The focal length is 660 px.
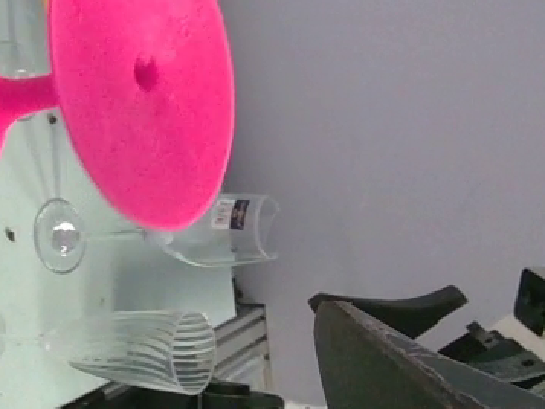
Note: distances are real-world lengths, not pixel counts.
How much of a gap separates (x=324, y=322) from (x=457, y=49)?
756 millimetres

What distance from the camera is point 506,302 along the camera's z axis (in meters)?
0.856

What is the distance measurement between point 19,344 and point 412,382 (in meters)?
0.502

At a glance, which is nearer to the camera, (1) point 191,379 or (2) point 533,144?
(1) point 191,379

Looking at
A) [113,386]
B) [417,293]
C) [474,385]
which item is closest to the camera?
[474,385]

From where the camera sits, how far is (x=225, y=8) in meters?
0.948

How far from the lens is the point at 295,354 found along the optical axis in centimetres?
97.1

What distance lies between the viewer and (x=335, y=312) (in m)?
0.142

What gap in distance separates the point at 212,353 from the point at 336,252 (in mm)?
513

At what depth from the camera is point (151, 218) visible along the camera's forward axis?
145mm

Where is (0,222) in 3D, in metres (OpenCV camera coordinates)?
(-0.230, 0.014, 0.526)

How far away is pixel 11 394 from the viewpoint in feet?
1.704

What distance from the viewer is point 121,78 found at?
0.464 feet

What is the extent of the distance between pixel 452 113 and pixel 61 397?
56.7 centimetres

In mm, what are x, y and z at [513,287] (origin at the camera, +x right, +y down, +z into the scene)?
(278, 101, 850)

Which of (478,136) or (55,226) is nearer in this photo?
(55,226)

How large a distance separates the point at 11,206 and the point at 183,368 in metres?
0.237

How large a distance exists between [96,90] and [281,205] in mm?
821

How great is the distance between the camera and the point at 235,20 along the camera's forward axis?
3.105 ft

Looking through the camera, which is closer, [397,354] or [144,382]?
[397,354]

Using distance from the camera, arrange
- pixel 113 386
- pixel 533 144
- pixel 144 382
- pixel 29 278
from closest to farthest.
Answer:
1. pixel 144 382
2. pixel 29 278
3. pixel 113 386
4. pixel 533 144

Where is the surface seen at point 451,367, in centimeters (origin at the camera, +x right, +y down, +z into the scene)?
(2.7, 2.5, 10.8)

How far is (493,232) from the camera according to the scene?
2.798 ft
